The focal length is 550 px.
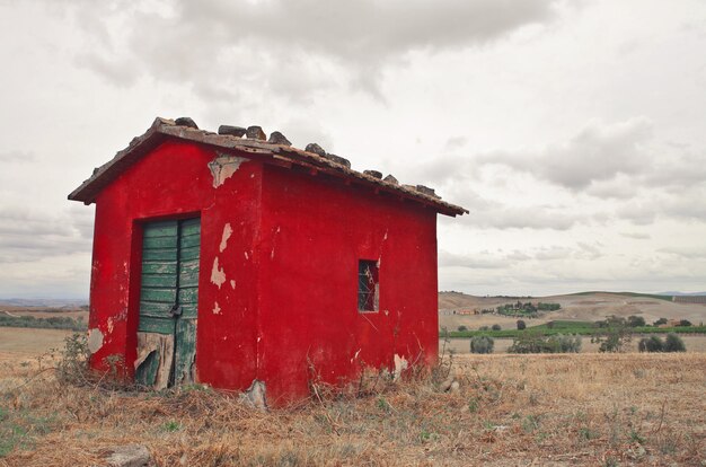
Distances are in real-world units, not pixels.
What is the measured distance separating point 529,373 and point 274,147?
29.2ft

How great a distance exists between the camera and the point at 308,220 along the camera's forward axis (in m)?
8.12

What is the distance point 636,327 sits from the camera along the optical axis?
42312mm

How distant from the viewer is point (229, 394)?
7246mm

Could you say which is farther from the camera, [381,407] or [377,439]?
[381,407]

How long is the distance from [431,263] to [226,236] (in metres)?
4.82

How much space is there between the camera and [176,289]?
28.0ft

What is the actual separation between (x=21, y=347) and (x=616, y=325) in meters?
35.5

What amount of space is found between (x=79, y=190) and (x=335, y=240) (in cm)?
491

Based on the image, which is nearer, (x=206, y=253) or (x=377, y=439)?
(x=377, y=439)

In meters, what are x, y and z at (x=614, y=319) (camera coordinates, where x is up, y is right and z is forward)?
(-6.82, 20.64, 43.41)

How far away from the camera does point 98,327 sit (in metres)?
9.37

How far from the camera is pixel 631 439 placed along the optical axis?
19.8ft

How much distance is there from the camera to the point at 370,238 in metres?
9.38

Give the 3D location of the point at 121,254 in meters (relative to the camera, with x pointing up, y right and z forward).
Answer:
(-0.35, -3.90, 9.24)

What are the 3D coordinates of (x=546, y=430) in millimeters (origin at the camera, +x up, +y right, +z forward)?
(-2383, 2342, 6648)

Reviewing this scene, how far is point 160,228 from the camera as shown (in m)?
9.02

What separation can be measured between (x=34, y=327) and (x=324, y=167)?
39.3 m

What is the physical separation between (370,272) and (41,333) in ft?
107

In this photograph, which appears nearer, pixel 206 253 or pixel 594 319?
pixel 206 253

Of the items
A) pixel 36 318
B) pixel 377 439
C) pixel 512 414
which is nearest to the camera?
pixel 377 439

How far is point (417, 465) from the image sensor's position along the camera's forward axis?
509 centimetres

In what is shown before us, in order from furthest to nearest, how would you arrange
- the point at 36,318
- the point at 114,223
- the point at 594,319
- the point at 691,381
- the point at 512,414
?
the point at 594,319 → the point at 36,318 → the point at 691,381 → the point at 114,223 → the point at 512,414
